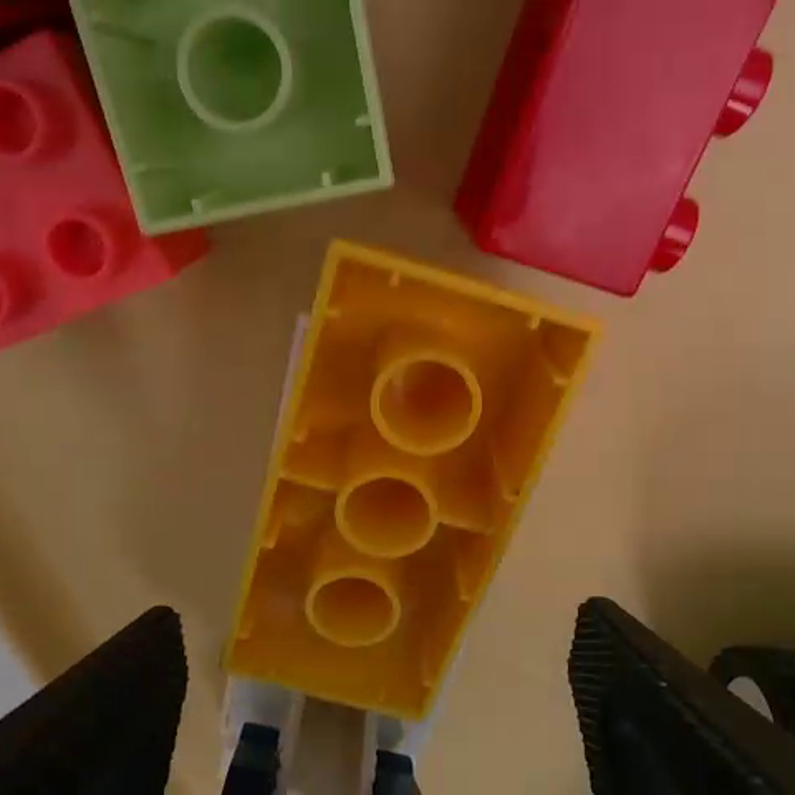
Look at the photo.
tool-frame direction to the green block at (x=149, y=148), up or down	up
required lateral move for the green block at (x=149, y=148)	left
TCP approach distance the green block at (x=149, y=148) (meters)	0.016
